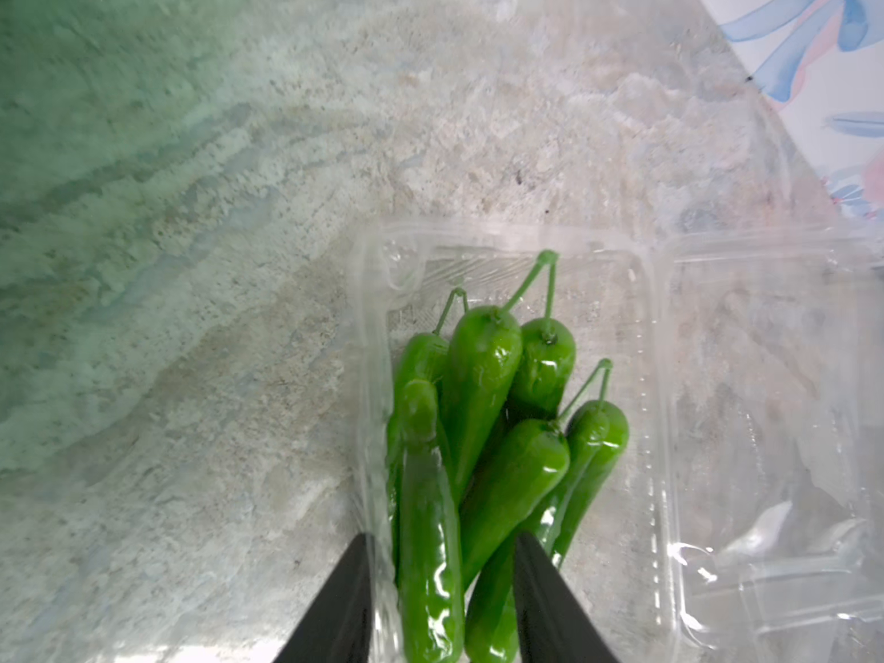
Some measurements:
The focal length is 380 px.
<question>Which do the jaws come closer to, the small green pepper at [524, 468] or the container at [742, 535]?</question>
<answer>The small green pepper</answer>
